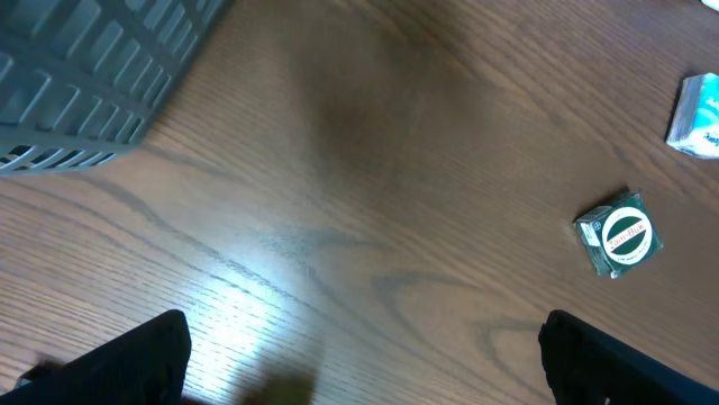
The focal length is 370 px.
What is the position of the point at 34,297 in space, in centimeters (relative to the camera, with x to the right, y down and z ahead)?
(-27.1, 7.8, 29.8)

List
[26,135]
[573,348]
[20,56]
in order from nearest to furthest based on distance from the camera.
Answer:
[573,348] < [20,56] < [26,135]

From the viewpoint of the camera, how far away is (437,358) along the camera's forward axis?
0.351 m

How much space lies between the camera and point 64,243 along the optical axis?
300 mm

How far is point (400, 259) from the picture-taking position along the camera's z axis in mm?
343

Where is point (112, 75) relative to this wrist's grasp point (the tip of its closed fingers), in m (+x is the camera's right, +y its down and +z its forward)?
(-0.138, -0.105, 0.106)

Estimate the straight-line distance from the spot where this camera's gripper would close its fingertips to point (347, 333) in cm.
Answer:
25.7

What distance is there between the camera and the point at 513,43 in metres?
0.357

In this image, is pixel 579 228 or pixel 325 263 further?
pixel 579 228

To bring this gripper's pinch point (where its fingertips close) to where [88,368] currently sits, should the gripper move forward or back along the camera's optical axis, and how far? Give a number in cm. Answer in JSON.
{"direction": "back", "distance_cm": 2.9}

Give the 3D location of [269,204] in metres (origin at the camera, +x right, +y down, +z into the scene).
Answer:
(-0.083, 0.001, 0.324)

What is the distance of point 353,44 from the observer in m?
0.333

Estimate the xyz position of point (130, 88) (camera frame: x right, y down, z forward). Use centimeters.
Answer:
(-14.8, -7.3, 23.0)

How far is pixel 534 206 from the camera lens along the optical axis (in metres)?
0.363

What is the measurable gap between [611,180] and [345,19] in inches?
12.32

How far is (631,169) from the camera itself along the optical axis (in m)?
0.379

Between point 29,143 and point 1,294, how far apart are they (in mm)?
211

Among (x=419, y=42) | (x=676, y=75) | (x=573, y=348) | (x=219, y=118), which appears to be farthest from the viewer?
(x=676, y=75)

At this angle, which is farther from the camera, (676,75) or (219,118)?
(676,75)

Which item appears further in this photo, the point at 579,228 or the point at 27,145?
the point at 579,228

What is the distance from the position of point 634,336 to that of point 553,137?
23.0cm

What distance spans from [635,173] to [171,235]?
0.460 metres

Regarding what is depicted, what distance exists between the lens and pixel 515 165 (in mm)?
359

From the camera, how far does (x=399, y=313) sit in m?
0.344

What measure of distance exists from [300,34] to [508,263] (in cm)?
29.2

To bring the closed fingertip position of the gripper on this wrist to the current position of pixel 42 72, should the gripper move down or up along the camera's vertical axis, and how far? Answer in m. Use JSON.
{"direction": "up", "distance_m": 0.088}

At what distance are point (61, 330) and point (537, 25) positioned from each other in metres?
0.515
